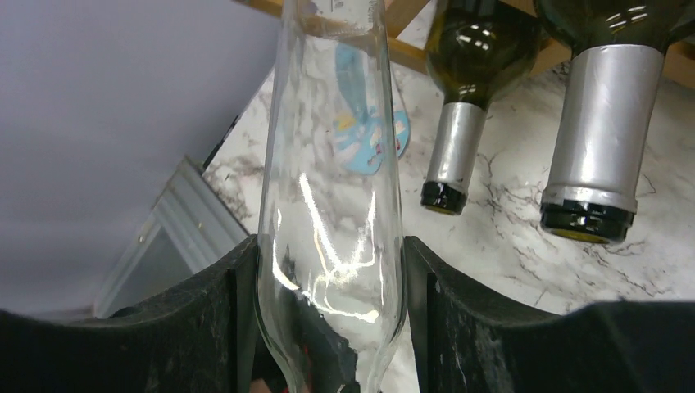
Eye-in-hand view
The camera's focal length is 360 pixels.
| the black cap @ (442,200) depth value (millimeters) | 222 |
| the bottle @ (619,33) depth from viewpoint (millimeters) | 126 |
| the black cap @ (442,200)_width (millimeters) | 17 |
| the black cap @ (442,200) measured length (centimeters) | 2.8 |
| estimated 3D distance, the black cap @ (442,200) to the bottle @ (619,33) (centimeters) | 11.9 |
